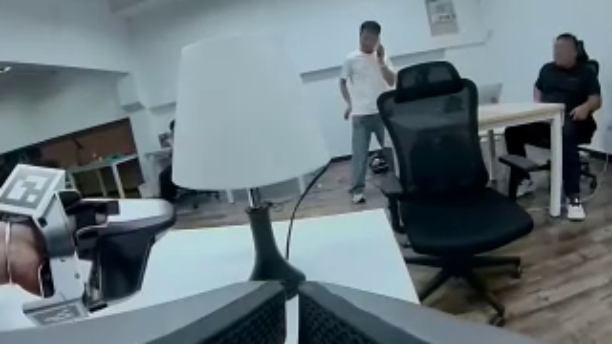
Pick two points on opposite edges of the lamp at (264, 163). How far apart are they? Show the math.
True size ≈ 17.6 cm
Edges: (175, 158), (318, 167)
Size in pixels = sqrt((318 - 175)^2 + (167 - 158)^2) = 143 px
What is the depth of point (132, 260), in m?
0.278
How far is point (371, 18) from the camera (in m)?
4.028
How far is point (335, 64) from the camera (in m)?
4.203
